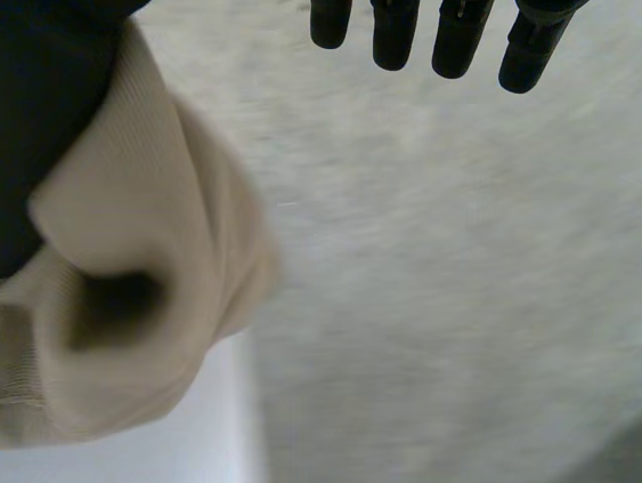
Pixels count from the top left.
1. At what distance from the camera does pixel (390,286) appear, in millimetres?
Approximately 625 millimetres.
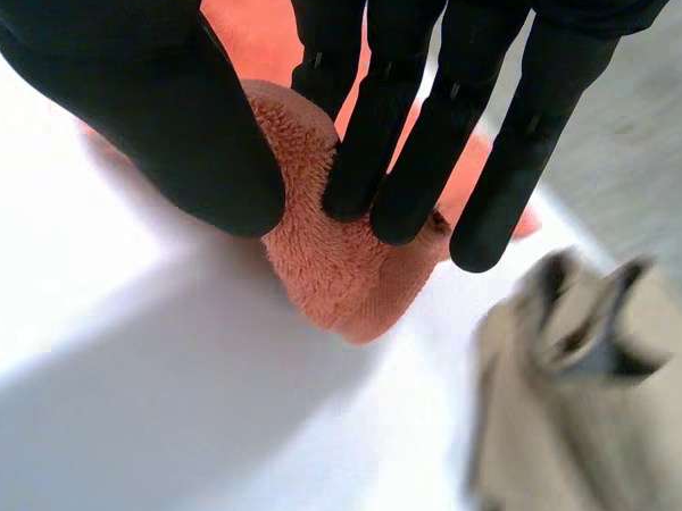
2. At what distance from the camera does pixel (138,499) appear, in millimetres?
Approximately 130 millimetres.
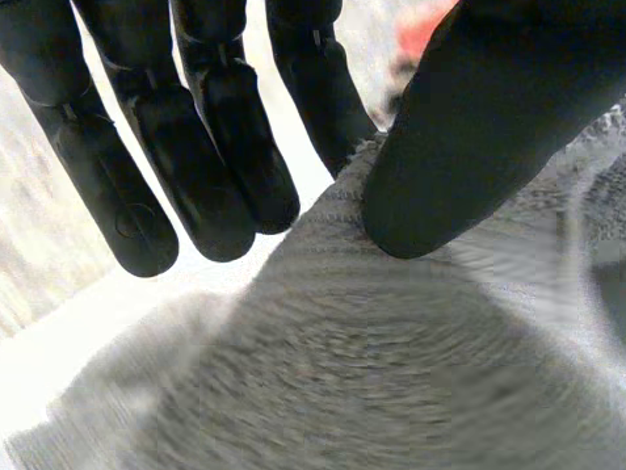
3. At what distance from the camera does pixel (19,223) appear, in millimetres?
Approximately 604 millimetres.
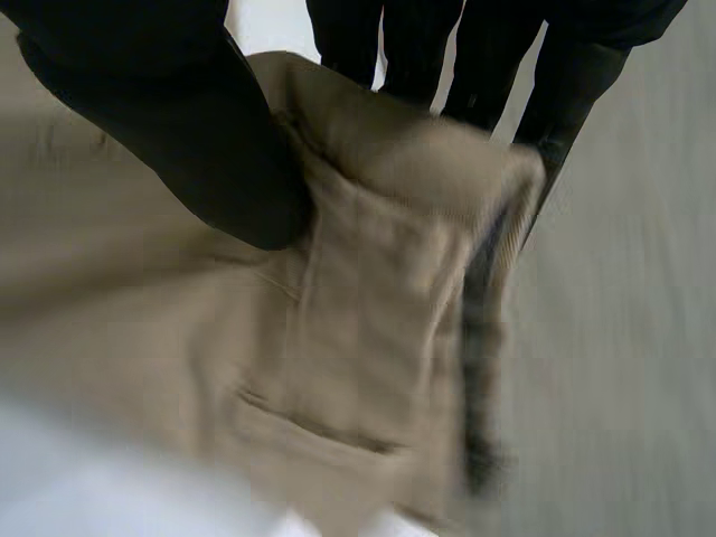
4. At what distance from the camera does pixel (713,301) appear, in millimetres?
Approximately 518 millimetres.
